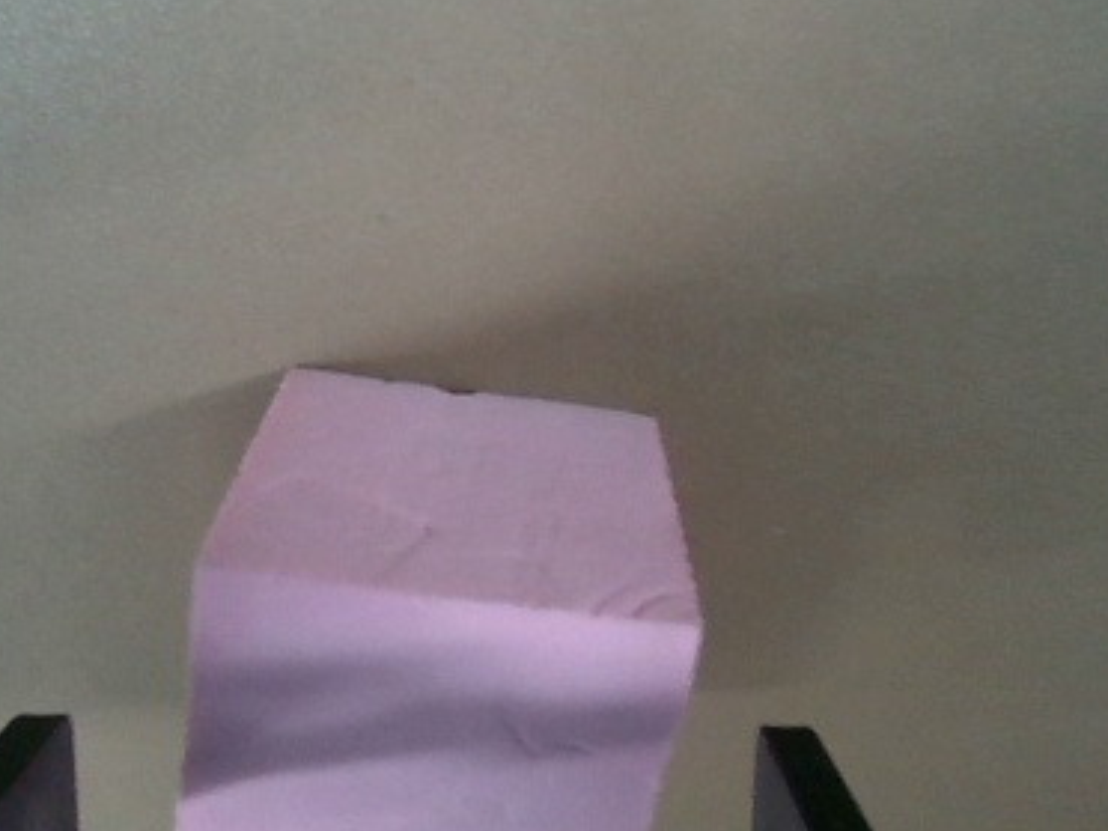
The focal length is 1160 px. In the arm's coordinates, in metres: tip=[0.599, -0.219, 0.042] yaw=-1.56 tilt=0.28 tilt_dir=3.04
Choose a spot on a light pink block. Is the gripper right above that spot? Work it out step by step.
Light pink block: at (439, 662)
Spot straight below the gripper: (416, 782)
Error right in the image ≈ 0.005 m
Error up in the image ≈ 0.028 m
Image right, in the arm's axes = (cos(yaw), sin(yaw)) = (cos(-1.56), sin(-1.56)) = (0.011, -1.000)
Image up, in the arm's axes = (-sin(yaw), cos(yaw)) = (1.000, 0.011)
Move = error right × image right + error up × image up = 0.005 × (0.011, -1.000) + 0.028 × (1.000, 0.011) = (0.028, -0.005) m
Target = tip + move = (0.599, -0.219) + (0.028, -0.005) = (0.627, -0.224) m
Distance to move = √(0.028² + (-0.005)²) = 0.028 m
Lined up (within 0.02 m)? 0.028 ≥ 0.02, so no
